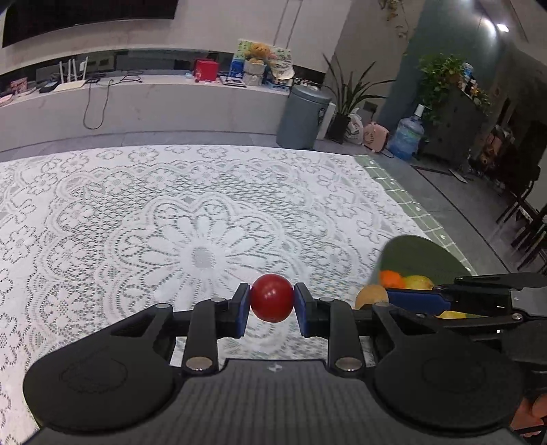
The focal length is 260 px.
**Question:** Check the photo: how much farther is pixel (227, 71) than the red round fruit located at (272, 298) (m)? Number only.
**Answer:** 1.336

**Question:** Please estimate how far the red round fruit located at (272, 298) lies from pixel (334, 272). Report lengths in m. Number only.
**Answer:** 0.203

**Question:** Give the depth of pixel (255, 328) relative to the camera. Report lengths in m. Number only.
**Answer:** 0.247

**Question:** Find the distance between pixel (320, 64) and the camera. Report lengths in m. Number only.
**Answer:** 1.647

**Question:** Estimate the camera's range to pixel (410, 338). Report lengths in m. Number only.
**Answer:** 0.064

